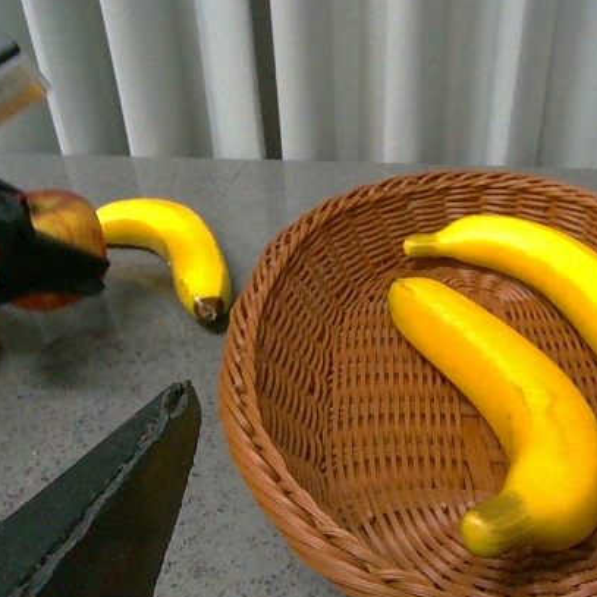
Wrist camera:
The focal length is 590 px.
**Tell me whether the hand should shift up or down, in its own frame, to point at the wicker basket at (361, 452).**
down

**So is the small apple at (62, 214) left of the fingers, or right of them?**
left

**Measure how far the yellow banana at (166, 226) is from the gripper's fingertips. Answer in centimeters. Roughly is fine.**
37 cm

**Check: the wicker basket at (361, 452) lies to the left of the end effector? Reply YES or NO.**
YES

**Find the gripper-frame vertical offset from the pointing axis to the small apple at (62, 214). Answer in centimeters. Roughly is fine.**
8 cm down

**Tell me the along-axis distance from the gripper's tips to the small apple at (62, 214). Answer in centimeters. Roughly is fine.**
23 cm

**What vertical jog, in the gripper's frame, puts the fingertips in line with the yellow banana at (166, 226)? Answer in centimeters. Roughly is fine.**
12 cm down

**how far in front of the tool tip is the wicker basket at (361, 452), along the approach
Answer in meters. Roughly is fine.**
0.11 m

